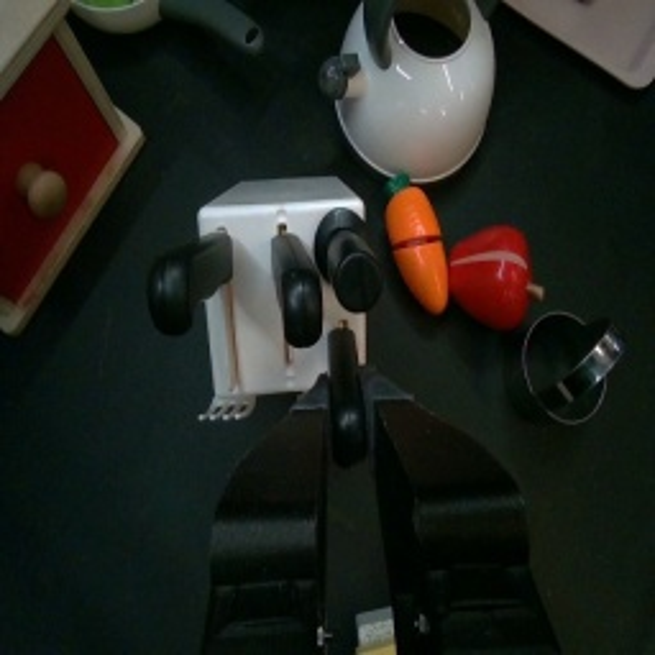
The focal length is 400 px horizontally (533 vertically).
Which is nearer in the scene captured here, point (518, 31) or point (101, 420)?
point (101, 420)

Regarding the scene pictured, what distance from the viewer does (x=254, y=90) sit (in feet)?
1.035

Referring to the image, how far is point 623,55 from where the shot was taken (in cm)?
33.3

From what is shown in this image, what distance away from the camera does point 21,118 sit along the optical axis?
224 millimetres

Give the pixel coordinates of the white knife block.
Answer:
(277, 298)

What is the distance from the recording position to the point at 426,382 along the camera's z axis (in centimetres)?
28.5

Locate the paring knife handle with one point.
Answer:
(341, 257)

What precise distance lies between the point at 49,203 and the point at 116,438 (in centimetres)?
11.9

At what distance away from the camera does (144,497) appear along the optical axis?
0.263 m

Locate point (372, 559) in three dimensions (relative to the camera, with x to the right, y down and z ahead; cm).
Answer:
(2.9, 11.4, 26.6)

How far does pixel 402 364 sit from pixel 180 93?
23.4cm

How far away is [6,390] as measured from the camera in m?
0.272

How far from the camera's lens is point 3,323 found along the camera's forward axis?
0.268 meters

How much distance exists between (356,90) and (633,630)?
32.3 cm

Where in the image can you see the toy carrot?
[418, 244]

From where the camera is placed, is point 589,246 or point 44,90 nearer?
point 44,90

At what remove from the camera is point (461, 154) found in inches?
11.32

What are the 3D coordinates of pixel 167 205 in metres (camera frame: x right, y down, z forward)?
(-0.120, -0.070, 0.298)

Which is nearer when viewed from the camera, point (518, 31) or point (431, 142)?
point (431, 142)
